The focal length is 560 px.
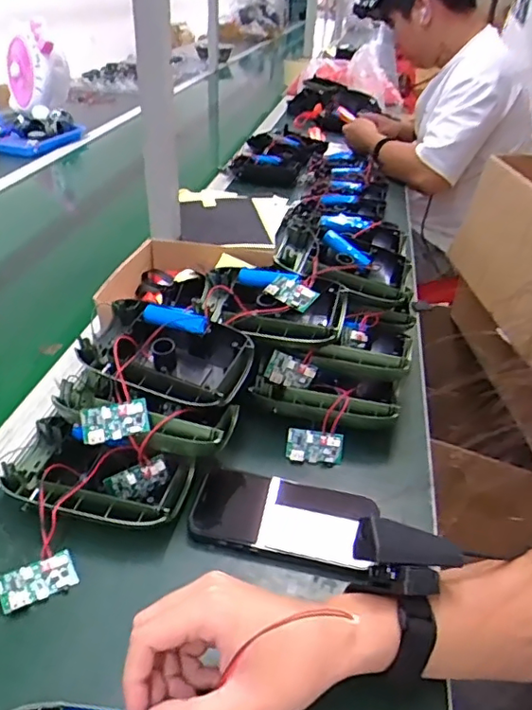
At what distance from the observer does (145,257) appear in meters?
0.80

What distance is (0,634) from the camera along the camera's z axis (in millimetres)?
409

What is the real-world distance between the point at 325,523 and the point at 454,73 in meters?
1.03

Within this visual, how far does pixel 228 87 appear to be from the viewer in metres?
2.55

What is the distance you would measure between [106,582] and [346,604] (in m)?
0.20

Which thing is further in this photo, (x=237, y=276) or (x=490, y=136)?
(x=490, y=136)

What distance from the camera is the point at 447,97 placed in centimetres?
117.8

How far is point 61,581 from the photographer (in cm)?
44.0

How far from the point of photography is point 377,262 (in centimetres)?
67.2

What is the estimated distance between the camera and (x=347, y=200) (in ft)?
3.50

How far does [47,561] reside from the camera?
1.458ft

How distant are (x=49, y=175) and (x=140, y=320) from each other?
1.27 m

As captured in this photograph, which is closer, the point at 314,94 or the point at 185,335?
the point at 185,335

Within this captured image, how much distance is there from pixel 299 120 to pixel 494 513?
1.22 meters

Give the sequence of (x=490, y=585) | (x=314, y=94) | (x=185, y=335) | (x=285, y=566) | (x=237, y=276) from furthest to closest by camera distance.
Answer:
(x=314, y=94)
(x=237, y=276)
(x=185, y=335)
(x=285, y=566)
(x=490, y=585)

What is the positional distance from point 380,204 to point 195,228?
1.167 ft

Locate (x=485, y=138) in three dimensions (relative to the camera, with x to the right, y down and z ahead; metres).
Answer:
(0.473, -0.467, 1.213)

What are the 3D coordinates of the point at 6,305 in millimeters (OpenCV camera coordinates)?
(-510, -98, 1103)

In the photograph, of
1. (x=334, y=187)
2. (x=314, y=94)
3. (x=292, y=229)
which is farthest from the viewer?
(x=314, y=94)

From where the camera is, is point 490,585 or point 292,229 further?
point 292,229

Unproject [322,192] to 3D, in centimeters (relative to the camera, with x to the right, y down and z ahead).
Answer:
(11.2, -32.4, 112.0)

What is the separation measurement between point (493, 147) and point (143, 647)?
1263 millimetres

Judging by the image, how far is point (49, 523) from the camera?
18.15 inches
